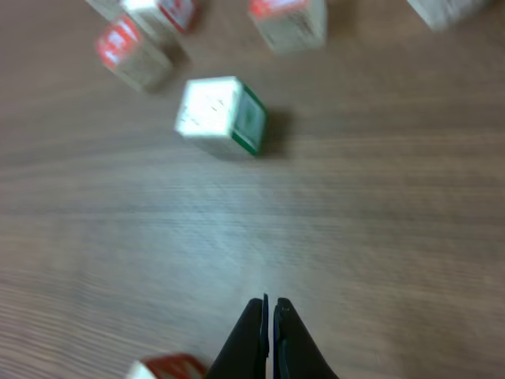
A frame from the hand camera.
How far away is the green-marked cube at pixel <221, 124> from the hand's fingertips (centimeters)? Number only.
9.5
